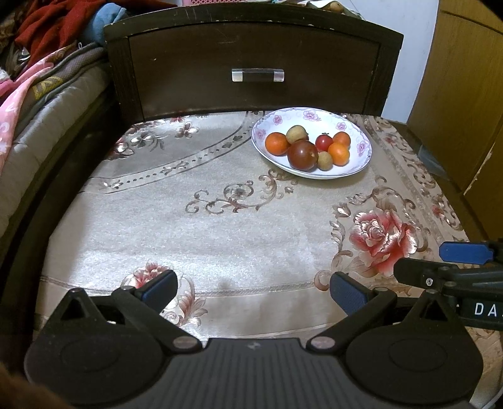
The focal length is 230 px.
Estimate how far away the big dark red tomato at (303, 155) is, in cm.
31.2
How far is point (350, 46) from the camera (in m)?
0.31
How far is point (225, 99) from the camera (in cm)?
39.8
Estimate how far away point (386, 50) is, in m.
0.30
